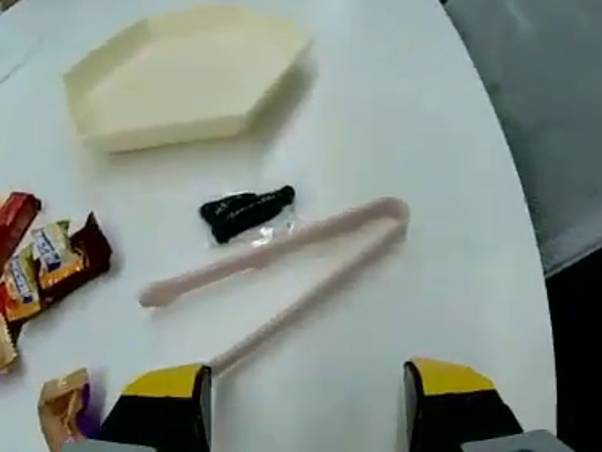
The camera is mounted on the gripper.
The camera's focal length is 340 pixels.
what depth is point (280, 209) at ~18.8 cm.
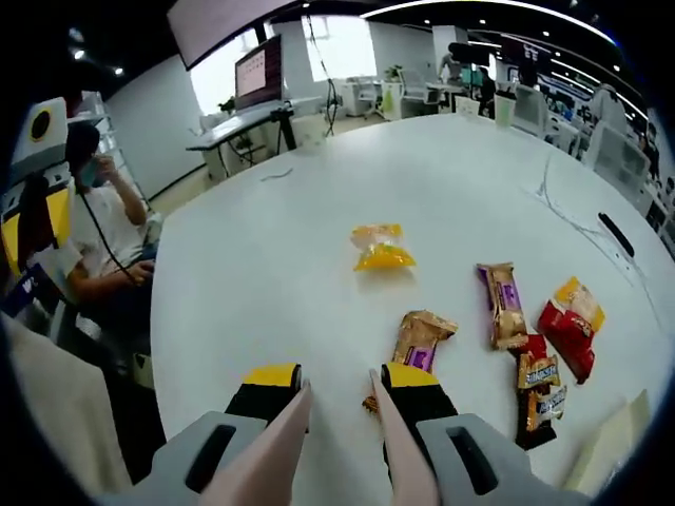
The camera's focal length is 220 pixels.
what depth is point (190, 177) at ~309.0 cm.
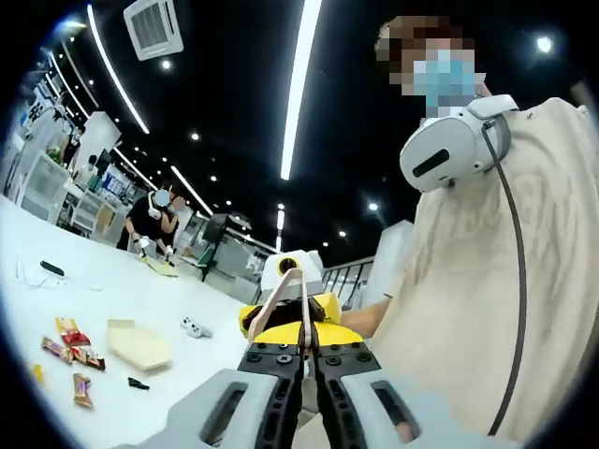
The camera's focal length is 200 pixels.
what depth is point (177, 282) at ~126.3 cm.
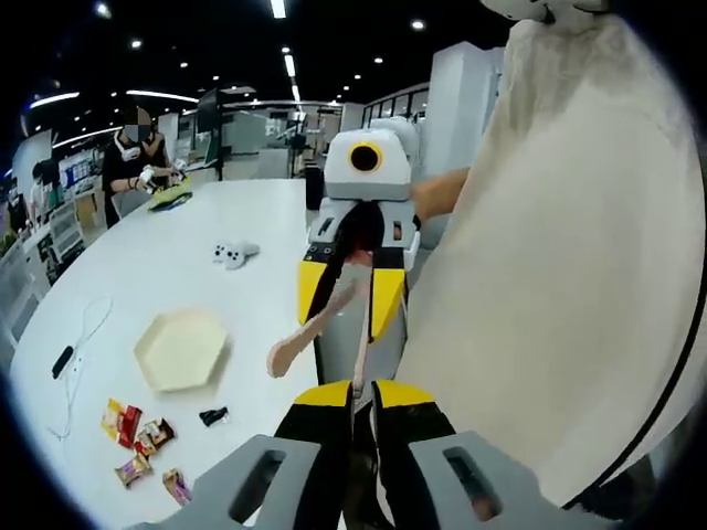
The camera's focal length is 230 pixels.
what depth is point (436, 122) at ~213.1 cm.
